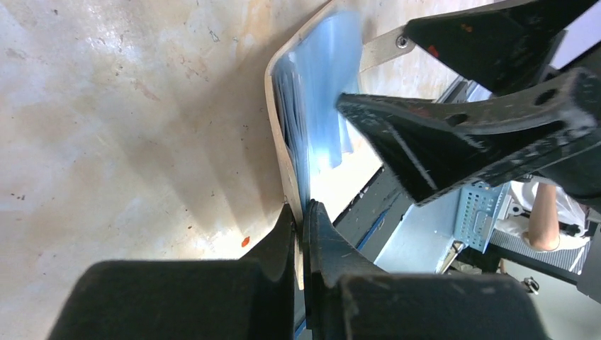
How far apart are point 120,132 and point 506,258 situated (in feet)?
16.825

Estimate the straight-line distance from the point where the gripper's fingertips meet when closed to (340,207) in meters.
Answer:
0.134

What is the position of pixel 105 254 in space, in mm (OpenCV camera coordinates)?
(-81, 34, 123)

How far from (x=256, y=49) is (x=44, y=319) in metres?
0.143

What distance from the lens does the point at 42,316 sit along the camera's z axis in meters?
0.111

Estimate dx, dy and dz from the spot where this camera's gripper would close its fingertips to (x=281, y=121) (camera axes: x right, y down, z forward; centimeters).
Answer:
(-1.2, -4.4, 0.6)

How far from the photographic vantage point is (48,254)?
4.21 inches

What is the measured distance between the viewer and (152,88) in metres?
0.120

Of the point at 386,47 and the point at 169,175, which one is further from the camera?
the point at 386,47

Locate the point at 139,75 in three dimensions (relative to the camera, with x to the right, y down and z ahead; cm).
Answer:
(-6.3, -3.6, 11.4)

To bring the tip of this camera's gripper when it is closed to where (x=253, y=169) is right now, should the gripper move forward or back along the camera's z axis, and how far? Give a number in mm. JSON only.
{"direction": "forward", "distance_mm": 27}

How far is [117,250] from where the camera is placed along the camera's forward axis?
12.6 cm

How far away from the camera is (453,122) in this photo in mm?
133

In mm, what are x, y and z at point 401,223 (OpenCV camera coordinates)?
(134, 75, 427)

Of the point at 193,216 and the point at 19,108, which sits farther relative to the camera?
the point at 193,216

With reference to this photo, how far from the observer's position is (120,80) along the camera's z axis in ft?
0.361

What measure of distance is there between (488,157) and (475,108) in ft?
0.074

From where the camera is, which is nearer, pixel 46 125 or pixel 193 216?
pixel 46 125

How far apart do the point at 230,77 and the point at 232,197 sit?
0.212 ft

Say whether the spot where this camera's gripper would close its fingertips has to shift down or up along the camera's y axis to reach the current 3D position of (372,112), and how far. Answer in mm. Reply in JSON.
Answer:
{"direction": "up", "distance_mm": 51}

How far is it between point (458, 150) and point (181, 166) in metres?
0.131

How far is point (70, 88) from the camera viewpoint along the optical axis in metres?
0.099

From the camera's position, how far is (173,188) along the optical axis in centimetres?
13.9

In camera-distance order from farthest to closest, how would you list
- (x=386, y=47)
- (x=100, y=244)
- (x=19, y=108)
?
(x=386, y=47) > (x=100, y=244) > (x=19, y=108)

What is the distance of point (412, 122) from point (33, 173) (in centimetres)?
15.7

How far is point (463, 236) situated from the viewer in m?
0.824

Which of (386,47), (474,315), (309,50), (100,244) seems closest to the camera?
(474,315)
